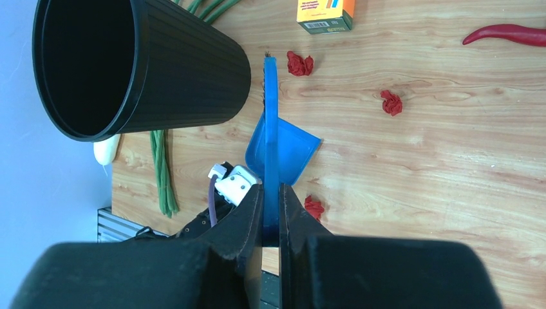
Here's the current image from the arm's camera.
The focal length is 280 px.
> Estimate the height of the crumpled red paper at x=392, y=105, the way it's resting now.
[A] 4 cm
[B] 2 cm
B
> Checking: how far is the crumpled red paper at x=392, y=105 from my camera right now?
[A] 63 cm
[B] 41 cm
B
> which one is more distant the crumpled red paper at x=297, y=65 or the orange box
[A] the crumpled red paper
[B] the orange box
A
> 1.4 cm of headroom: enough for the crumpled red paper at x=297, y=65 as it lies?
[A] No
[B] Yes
A
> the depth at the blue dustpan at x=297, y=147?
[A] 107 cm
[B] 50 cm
B
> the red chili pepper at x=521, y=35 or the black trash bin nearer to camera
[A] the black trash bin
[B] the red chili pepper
B
